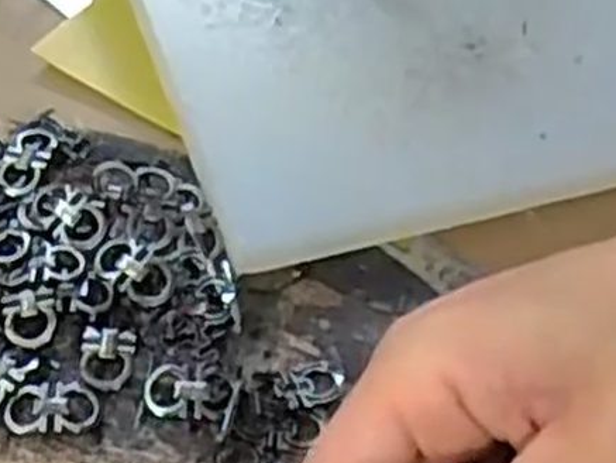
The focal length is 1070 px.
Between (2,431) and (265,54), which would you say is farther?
(265,54)

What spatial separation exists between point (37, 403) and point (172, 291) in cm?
5.8

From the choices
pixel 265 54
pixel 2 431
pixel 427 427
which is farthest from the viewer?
pixel 265 54

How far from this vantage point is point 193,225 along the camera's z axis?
1.240ft

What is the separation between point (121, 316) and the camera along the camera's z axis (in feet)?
1.163

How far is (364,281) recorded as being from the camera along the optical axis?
383mm

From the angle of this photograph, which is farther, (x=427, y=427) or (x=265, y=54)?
(x=265, y=54)

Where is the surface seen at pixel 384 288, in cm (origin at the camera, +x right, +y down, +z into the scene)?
(2.6, 2.0, 38.2)

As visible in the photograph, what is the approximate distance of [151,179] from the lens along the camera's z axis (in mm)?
379

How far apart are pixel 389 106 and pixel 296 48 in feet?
0.142

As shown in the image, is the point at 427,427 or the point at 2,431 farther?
the point at 2,431

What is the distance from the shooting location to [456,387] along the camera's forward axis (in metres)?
0.234

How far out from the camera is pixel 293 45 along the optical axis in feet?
1.379

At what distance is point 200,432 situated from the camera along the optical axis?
33.8cm

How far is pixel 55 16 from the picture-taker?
0.485m

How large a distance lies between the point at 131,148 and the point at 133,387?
11.1 cm

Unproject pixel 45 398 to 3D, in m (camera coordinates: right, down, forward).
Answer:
(-0.084, 0.053, 0.336)

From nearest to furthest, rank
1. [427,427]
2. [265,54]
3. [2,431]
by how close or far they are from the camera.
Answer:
[427,427] → [2,431] → [265,54]

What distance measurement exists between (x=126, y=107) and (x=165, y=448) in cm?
16.8

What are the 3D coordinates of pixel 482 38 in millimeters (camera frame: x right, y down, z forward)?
(68, -76, 432)

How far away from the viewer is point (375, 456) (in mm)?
238

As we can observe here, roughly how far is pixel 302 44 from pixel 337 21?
20 millimetres
